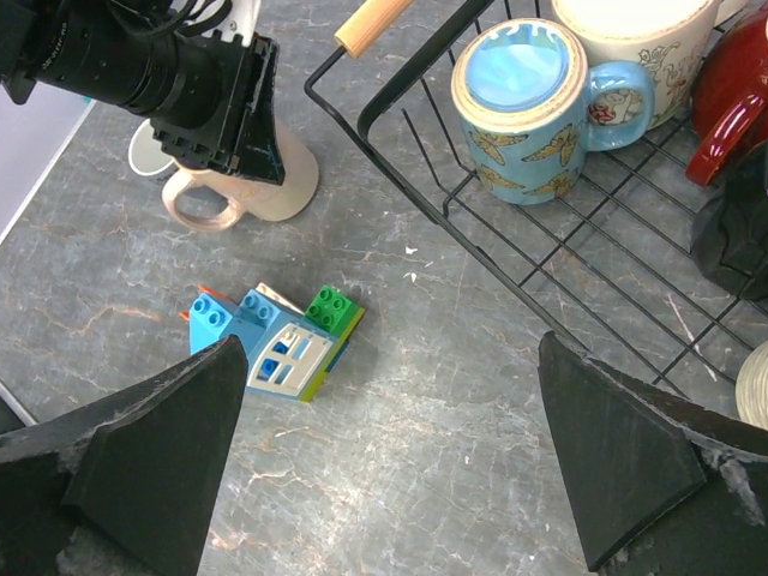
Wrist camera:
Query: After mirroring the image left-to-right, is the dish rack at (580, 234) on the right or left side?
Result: left
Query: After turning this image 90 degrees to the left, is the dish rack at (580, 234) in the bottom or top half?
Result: top
